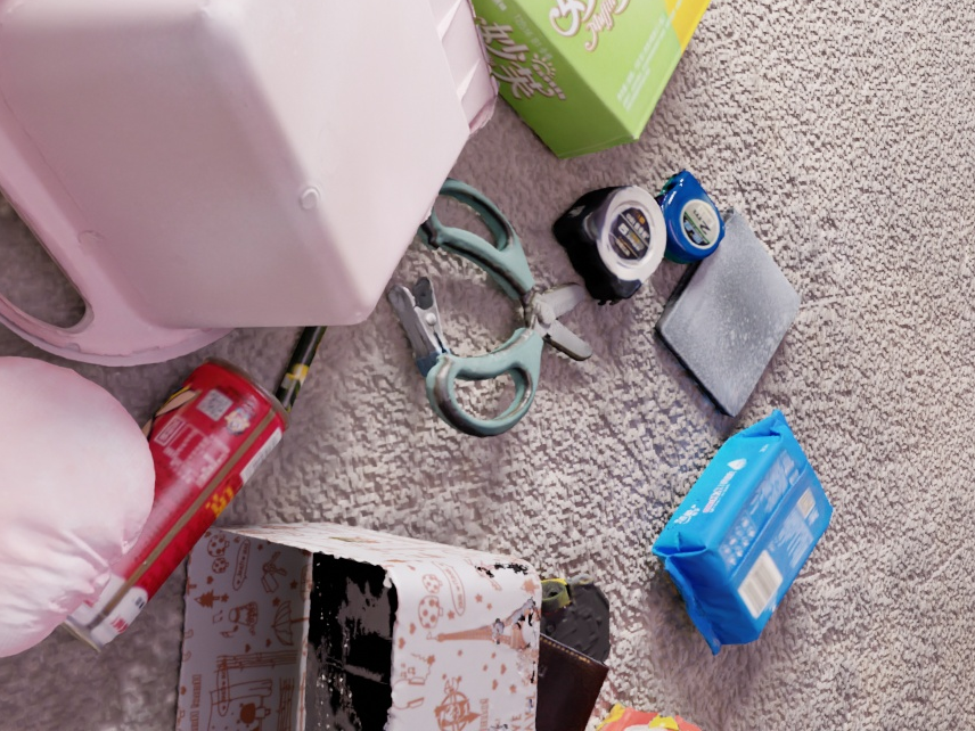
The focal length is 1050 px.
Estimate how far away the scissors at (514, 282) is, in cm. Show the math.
Opposite edges: (471, 185), (476, 436)
Real size across the view ≈ 14.6 cm
Apparent size = √((476 − 471)² + (436 − 185)²) = 251 px
Distance from the camera = focal length × real size ÷ apparent size = 1050 × 14.6 ÷ 251 = 61.1 cm
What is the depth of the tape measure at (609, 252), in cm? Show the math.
Opposite edges: (582, 194), (639, 289)
Real size across the view ≈ 7.1 cm
Apparent size = √((639 − 582)² + (289 − 194)²) = 111 px
Distance from the camera = focal length × real size ÷ apparent size = 1050 × 7.1 ÷ 111 = 67.2 cm
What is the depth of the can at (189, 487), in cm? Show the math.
Opposite edges: (261, 386), (68, 627)
Real size across the view ≈ 14.1 cm
Apparent size = √((261 − 68)² + (627 − 386)²) = 309 px
Distance from the camera = focal length × real size ÷ apparent size = 1050 × 14.1 ÷ 309 = 47.9 cm
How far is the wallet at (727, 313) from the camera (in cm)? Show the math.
Opposite edges: (730, 211), (736, 415)
Real size across the view ≈ 14.6 cm
Apparent size = √((736 − 730)² + (415 − 211)²) = 204 px
Distance from the camera = focal length × real size ÷ apparent size = 1050 × 14.6 ÷ 204 = 75.1 cm
